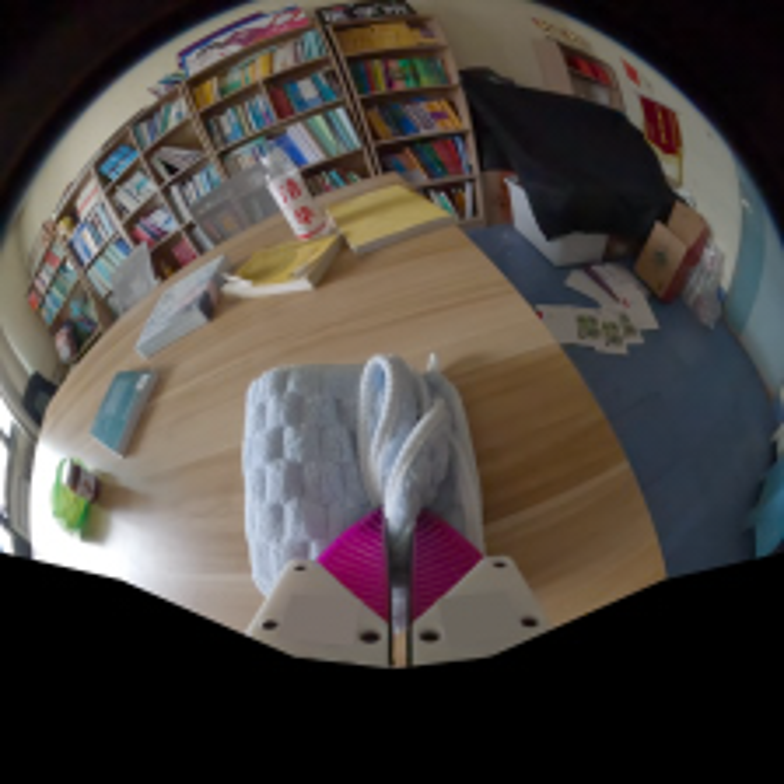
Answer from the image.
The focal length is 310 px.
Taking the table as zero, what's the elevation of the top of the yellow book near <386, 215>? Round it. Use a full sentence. The top of the yellow book near <386, 215> is 2 cm above the table.
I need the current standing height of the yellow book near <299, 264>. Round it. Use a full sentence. The yellow book near <299, 264> rises 4 cm from the table.
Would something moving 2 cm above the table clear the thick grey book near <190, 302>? No
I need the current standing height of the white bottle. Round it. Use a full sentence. The white bottle stands 20 cm high.
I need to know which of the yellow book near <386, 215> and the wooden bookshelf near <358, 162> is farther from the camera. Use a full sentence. Ranking the yellow book near <386, 215> and the wooden bookshelf near <358, 162> by depth, the farther comes out as the wooden bookshelf.
